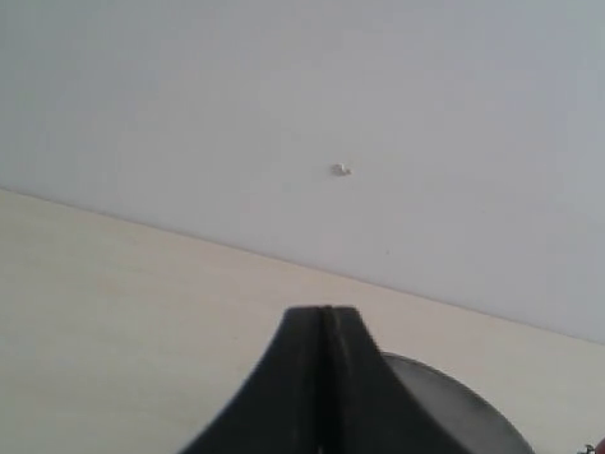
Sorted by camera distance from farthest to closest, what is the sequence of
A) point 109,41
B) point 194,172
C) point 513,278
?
point 513,278, point 194,172, point 109,41

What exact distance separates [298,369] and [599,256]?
29.31 inches

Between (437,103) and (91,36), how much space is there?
0.353 m

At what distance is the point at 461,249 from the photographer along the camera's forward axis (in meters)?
0.735

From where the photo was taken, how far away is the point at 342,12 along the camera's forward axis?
0.603 meters

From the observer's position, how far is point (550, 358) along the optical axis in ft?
2.386

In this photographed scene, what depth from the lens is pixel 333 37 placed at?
61.4 centimetres

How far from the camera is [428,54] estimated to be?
2.054 ft

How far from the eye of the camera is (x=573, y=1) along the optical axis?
0.609 metres

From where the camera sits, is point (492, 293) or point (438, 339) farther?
point (492, 293)

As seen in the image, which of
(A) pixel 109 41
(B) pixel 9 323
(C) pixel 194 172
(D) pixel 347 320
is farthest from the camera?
(C) pixel 194 172

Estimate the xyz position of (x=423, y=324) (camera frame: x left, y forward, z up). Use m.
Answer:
(-0.133, 0.700, -0.107)

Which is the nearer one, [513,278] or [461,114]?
[461,114]

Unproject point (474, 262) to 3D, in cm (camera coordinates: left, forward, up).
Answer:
(-20.3, 74.4, -4.1)

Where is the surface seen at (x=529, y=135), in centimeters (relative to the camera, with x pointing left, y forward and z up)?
(-24.6, 67.3, 9.9)

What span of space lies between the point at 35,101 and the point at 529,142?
0.517 metres

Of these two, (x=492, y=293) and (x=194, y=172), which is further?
(x=492, y=293)

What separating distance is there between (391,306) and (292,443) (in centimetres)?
65.0

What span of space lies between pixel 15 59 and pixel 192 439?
0.407 m

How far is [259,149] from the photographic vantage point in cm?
66.7

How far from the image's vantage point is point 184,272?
2.079 feet

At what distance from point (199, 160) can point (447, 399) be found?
1.123ft

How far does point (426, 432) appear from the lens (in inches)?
3.04
